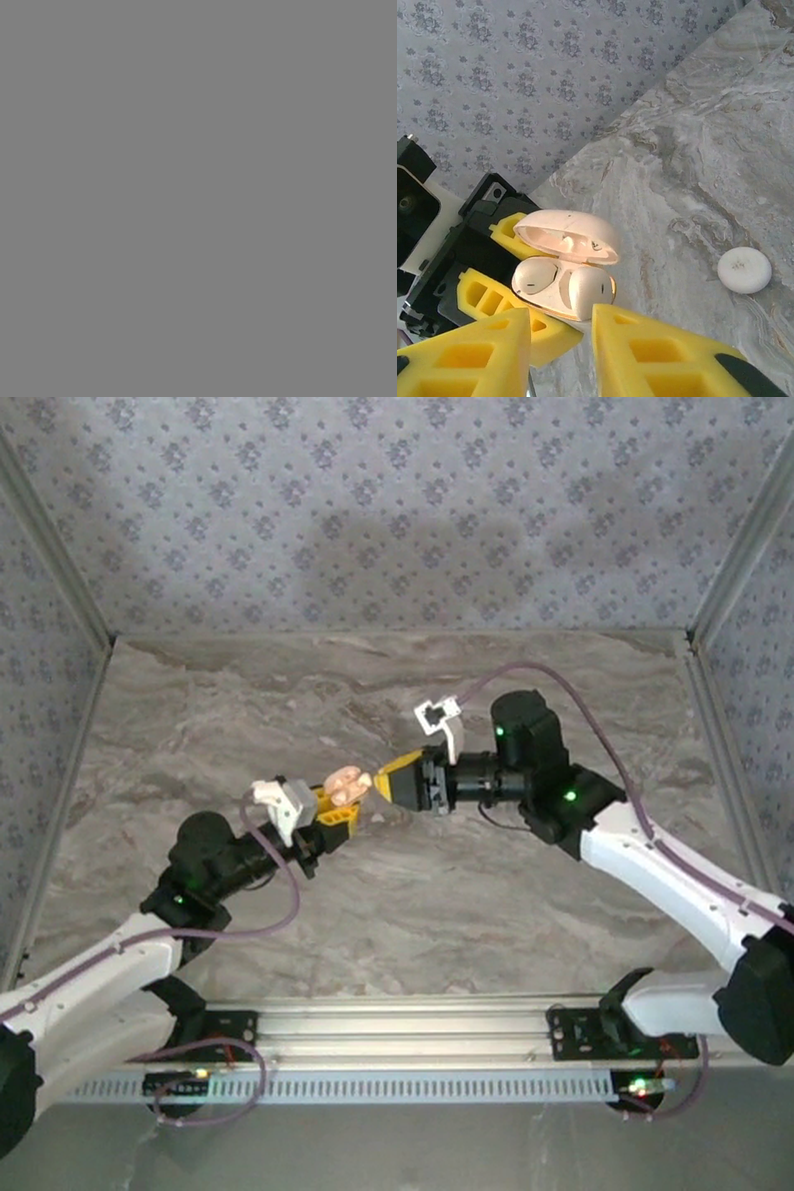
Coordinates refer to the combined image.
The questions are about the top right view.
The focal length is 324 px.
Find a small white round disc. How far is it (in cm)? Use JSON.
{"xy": [744, 270], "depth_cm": 32.4}
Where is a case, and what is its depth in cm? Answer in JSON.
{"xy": [561, 285], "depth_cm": 13.7}
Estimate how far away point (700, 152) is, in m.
0.478
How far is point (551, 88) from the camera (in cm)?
65.5
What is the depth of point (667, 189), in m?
0.474
